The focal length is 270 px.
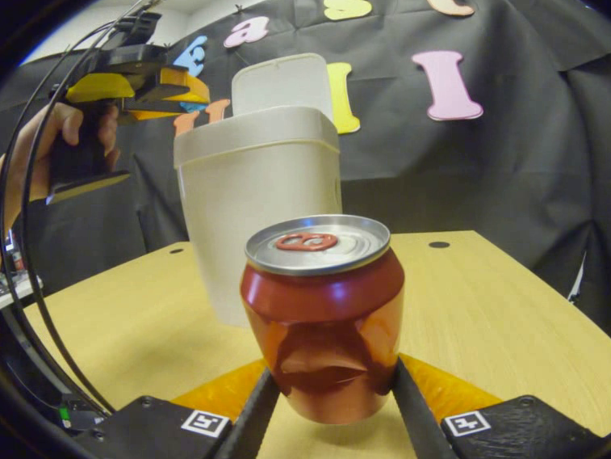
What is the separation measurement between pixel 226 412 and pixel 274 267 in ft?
0.239

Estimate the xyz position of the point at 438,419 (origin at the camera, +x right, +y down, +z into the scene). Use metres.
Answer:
(0.046, 0.079, 0.059)

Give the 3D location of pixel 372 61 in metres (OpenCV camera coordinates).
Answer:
(0.185, -0.619, 0.636)

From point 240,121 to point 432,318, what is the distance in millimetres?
360

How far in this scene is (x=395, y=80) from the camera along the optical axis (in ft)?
2.048

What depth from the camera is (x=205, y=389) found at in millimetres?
92

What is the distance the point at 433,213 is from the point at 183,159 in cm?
64.7

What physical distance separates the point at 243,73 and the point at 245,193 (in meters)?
0.337

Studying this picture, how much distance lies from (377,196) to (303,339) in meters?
0.689

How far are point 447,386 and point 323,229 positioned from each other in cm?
10.1

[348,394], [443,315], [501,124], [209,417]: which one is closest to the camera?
[209,417]

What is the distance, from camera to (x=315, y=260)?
8.3 cm

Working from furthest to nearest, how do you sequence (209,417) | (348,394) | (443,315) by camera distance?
(443,315), (348,394), (209,417)

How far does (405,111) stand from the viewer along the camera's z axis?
2.067ft

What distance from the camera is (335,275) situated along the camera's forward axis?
7.9 centimetres

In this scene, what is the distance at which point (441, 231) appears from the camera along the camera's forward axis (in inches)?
26.82

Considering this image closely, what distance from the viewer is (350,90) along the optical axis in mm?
685

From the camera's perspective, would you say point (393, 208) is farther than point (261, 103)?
Yes

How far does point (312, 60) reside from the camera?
378 mm

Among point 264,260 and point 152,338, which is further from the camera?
point 152,338

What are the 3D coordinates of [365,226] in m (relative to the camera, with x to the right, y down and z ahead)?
(0.024, -0.001, 0.103)

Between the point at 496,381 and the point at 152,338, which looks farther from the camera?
the point at 152,338

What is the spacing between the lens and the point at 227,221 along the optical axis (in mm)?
306
